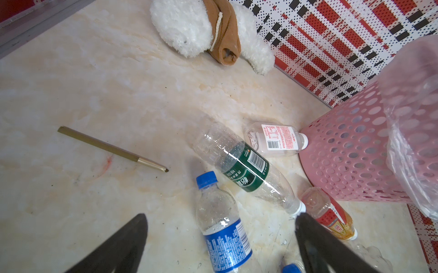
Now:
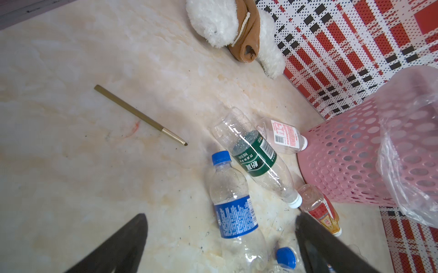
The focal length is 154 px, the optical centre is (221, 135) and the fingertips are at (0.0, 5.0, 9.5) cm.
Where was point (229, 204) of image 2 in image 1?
[215, 235]
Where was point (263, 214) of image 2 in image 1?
[264, 229]
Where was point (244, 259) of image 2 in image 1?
out of view
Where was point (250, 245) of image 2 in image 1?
out of view
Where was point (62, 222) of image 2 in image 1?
out of view
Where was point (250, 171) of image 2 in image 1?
[242, 187]
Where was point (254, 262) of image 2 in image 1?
out of view
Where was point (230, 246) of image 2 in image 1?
out of view
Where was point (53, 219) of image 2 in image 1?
out of view
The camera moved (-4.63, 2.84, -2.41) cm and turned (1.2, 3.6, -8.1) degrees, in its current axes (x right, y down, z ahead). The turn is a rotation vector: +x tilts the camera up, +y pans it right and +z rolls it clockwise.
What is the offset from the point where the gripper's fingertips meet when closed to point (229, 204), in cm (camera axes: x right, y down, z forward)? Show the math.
Match in image 1: (215, 235)
Lens distortion: small
Without the rotation = (215, 235) rotated by (-1.2, -3.6, 8.1) degrees = (191, 238)
Parallax in x = 191 - 229 = -38 px
Pixels from centre = 191 - 221 = -30 px
Depth = (focal length * move right - pixels from centre * move ahead) / parallax = (154 * (-4.63) - (-30) * (-2.41)) / (-38) = (-713.02 - 72.3) / (-38) = -785.32 / (-38) = 20.7 cm
Right of the camera ≈ 1.1 cm
Down from the camera ≈ 8.7 cm
Offset = (right, down, depth) - fingertips = (1.1, 8.7, 20.7) - (0.0, 5.0, 9.5) = (1.1, 3.7, 11.2) cm
Would the fingertips close on that exact spot? no
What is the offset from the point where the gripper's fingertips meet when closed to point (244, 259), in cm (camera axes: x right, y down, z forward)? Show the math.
Match in image 1: out of view, so can't triangulate
Depth by eye ≈ 19.7 cm
Right of the camera ≈ 2.9 cm
Down from the camera ≈ 14.9 cm
Offset = (right, down, depth) - fingertips = (2.9, 14.9, 19.7) - (0.0, 5.0, 9.5) = (2.9, 9.9, 10.2) cm
Would the fingertips close on that exact spot? no
